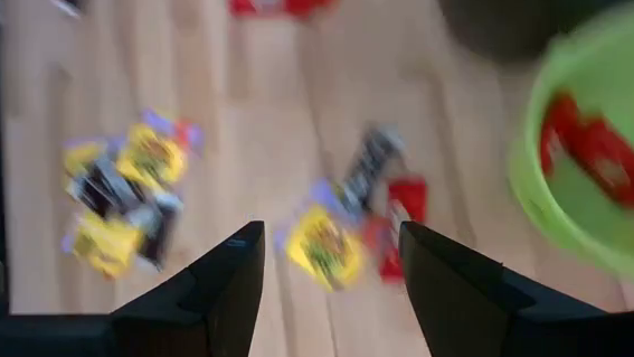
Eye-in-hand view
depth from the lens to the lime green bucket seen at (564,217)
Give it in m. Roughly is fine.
About 0.20 m.
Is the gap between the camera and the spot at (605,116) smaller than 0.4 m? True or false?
True.
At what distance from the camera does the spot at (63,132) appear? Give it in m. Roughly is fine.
About 0.40 m.
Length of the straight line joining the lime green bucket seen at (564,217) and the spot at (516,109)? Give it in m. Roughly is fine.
About 0.15 m.
